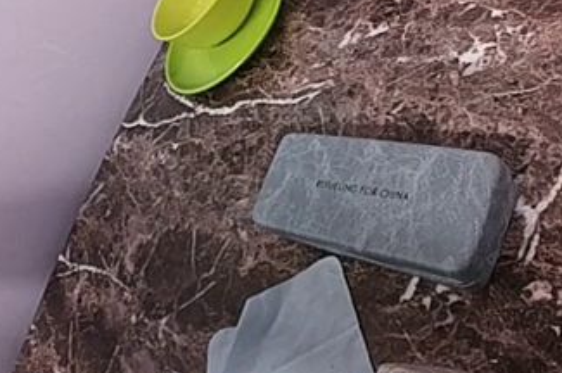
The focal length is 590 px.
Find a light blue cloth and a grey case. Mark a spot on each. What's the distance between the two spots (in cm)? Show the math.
Light blue cloth: at (294, 358), depth ≈ 36.1 cm
Grey case: at (410, 208), depth ≈ 30.5 cm
Offset in the image plane ≈ 10.9 cm
Depth offset = 36.1 - 30.5 = 5.6 cm
Total distance = sqrt(offset in the image plane^2 + depth offset^2) = sqrt(10.9^2 + 5.6^2) = 12.3 cm
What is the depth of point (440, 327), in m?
0.309
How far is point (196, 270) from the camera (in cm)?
45.3
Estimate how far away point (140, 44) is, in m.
0.656
